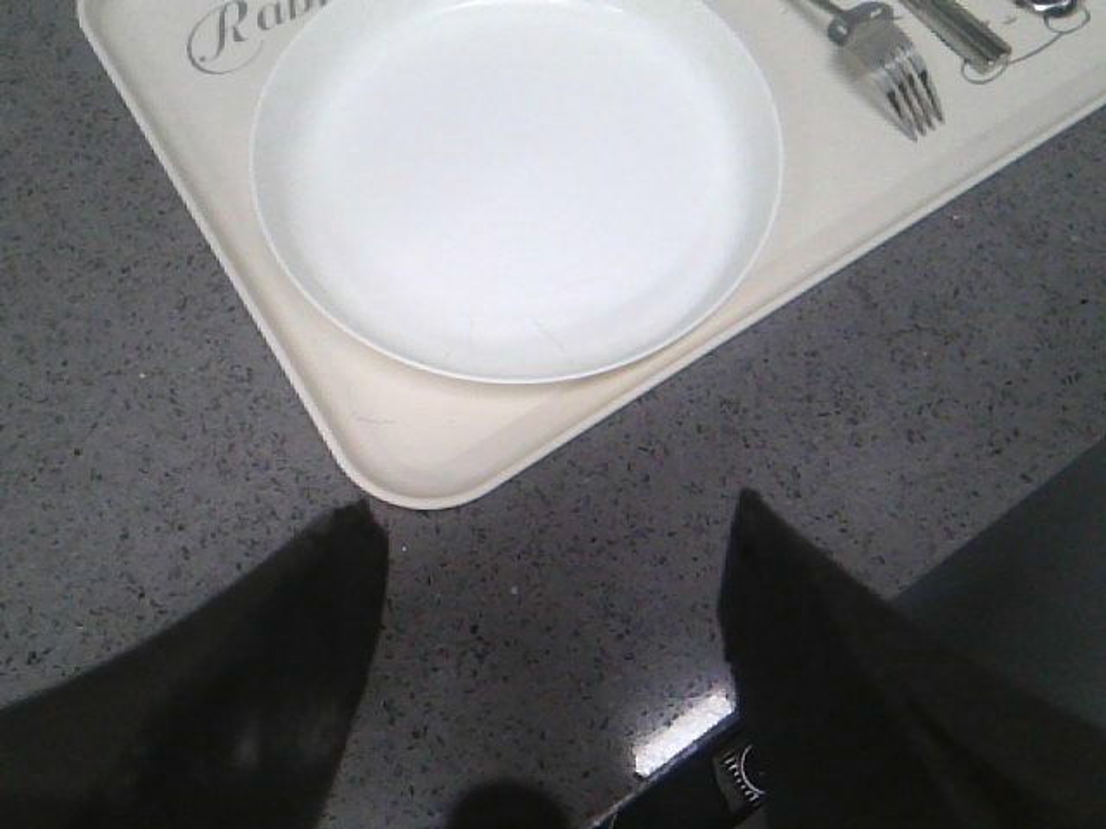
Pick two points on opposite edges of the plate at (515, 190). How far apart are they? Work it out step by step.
Real span ≈ 18.1 cm
Opposite edges: (253, 191), (778, 191)
Span in the image = 778 - 253 = 525 px
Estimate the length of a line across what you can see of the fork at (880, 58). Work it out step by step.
Real span ≈ 2.2 cm
Opposite edges: (862, 70), (909, 41)
Span in the image = √((909 - 862)² + (70 - 41)²) = 55 px
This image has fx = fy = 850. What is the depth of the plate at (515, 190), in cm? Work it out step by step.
Distance = focal length × real span / span in the image = 850 × 18.1 / 525 = 29.3 cm
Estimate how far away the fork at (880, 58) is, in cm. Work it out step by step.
Distance = focal length × real span / span in the image = 850 × 2.2 / 55 = 34.0 cm
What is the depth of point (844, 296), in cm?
30.0
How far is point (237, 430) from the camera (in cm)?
27.7
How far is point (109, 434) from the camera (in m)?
0.276
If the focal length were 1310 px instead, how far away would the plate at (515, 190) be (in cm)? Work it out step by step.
Distance = focal length × real span / span in the image = 1310 × 18.1 / 525 = 45.2 cm
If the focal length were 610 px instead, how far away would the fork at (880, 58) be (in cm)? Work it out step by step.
Distance = focal length × real span / span in the image = 610 × 2.2 / 55 = 24.4 cm
